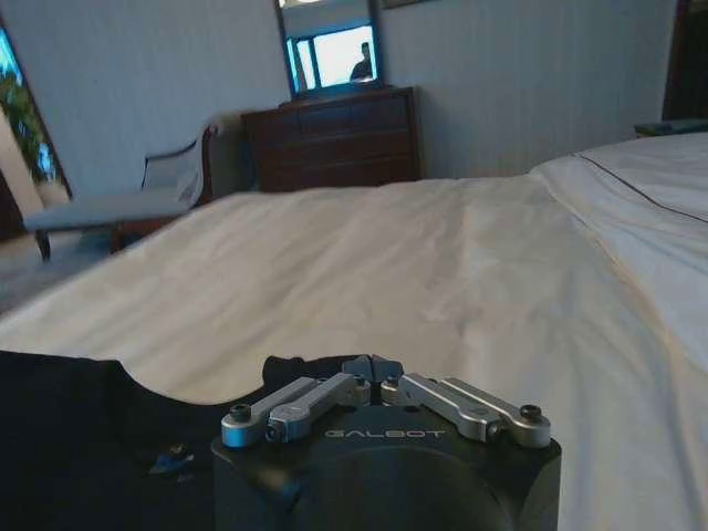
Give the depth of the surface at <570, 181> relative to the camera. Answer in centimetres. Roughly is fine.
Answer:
102 cm
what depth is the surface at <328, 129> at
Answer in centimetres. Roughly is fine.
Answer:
286 cm
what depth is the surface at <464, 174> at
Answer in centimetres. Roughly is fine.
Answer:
326 cm
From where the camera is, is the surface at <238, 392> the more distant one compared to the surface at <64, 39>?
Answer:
no
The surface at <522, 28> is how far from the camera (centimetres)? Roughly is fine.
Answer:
282 cm
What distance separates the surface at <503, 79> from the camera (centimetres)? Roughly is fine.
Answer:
296 cm
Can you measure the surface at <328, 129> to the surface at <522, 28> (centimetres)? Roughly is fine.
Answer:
143 cm
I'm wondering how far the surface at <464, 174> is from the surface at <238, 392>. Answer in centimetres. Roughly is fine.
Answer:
305 cm
